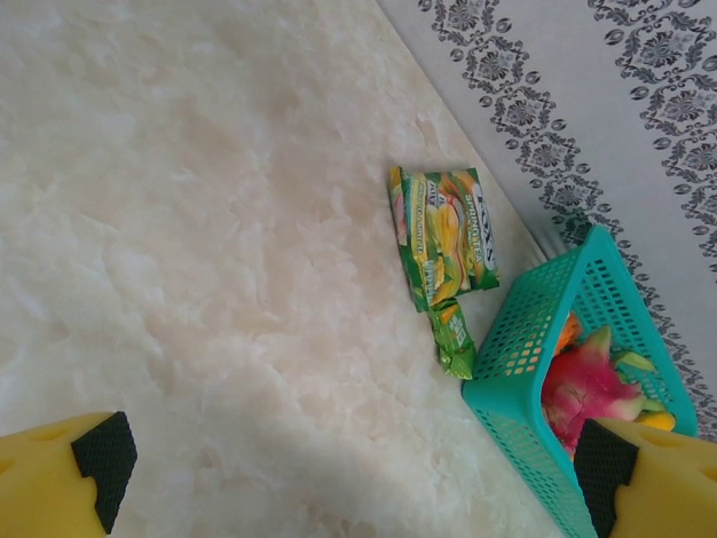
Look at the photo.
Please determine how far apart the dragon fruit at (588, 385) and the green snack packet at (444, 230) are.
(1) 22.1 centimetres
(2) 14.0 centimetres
(1) 22.1 centimetres

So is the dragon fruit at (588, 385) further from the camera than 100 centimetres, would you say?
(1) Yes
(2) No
(2) No

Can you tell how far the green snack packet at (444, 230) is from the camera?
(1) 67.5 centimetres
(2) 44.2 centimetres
(2) 44.2 centimetres

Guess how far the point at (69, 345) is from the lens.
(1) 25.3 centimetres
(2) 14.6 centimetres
(1) 25.3 centimetres

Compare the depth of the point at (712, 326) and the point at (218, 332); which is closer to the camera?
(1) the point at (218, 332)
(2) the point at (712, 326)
(1) the point at (218, 332)

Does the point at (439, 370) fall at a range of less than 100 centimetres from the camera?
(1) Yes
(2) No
(1) Yes

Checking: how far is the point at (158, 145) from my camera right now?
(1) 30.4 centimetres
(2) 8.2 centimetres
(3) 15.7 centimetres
(1) 30.4 centimetres

